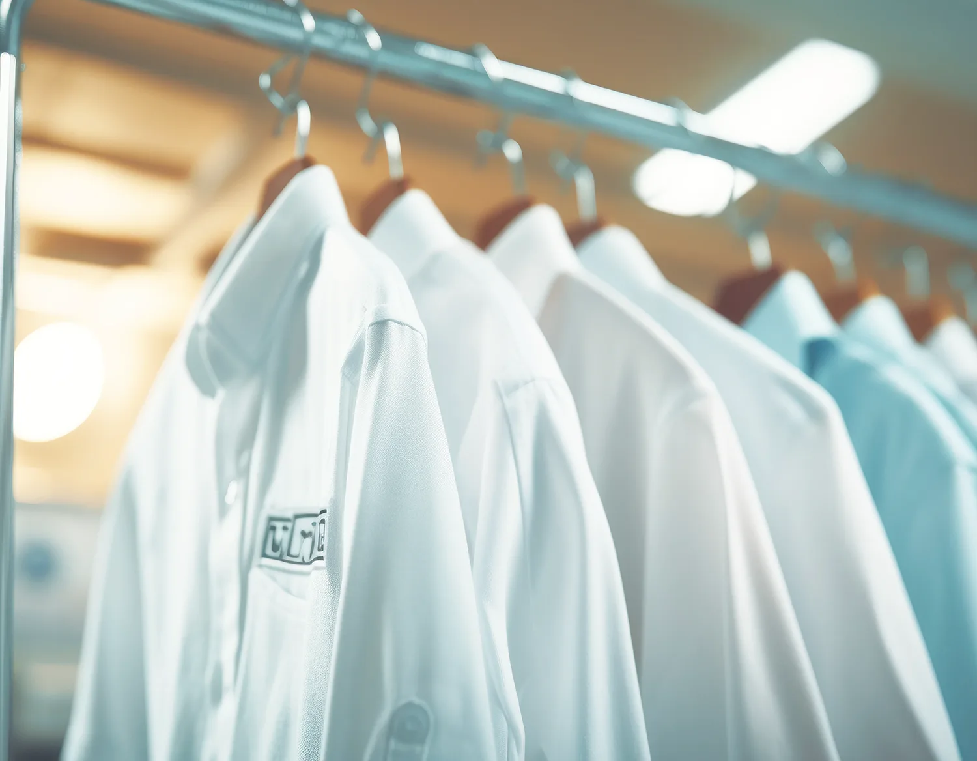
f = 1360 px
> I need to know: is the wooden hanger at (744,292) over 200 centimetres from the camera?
No
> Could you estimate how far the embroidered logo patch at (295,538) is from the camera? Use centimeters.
86.5 centimetres
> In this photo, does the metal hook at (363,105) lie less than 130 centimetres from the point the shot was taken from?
Yes
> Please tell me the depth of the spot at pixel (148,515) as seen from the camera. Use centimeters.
99.1 centimetres
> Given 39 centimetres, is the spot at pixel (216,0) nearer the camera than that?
No
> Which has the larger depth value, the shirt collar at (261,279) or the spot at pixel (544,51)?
The spot at pixel (544,51)
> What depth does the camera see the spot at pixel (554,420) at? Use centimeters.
81.9 centimetres
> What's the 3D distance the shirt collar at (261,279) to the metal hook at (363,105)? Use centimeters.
15.4 centimetres
